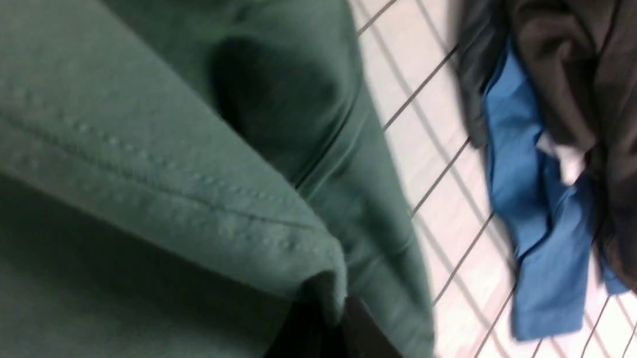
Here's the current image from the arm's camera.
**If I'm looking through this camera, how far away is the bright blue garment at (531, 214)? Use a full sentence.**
The image puts the bright blue garment at (531, 214) at a depth of 13.1 inches.

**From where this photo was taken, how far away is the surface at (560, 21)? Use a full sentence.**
In camera coordinates, the surface at (560, 21) has a depth of 11.8 inches.

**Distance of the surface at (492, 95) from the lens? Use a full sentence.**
Seen from the camera, the surface at (492, 95) lies at a depth of 12.2 inches.

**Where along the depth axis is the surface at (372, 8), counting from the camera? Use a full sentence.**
By my estimate, the surface at (372, 8) is 11.0 inches from the camera.

